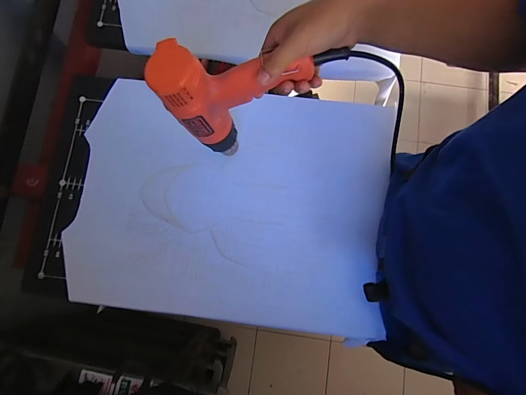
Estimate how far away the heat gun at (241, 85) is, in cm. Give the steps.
Endpoints: (155, 46), (346, 58)
True size: about 25.3 cm
Size in the image = sqrt((346 - 155)^2 + (58 - 46)^2) = 191 px
Focal length: about 320 px
Distance = focal length * true size / size in the image = 320 * 25.3 / 191 = 42.4 cm
